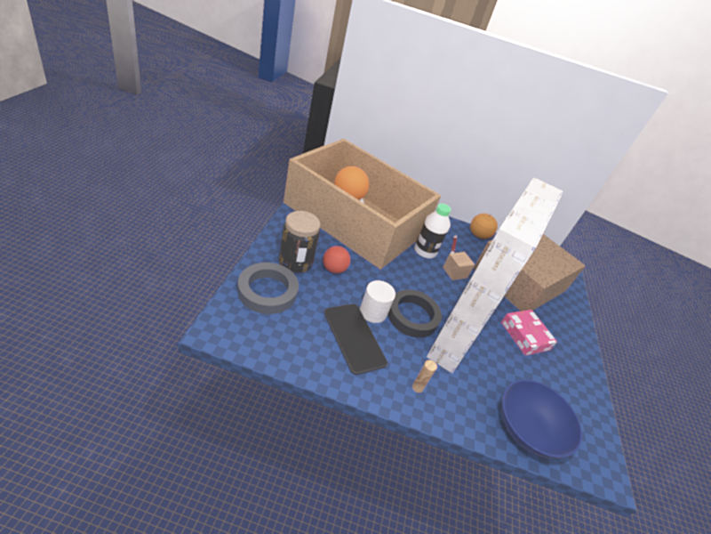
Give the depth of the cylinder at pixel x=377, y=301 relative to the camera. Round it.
32 in
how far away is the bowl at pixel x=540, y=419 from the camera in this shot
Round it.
30 in
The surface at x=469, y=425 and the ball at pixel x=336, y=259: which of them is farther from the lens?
the ball at pixel x=336, y=259
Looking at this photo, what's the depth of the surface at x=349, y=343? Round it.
31 in
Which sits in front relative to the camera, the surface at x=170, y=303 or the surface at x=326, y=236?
the surface at x=326, y=236
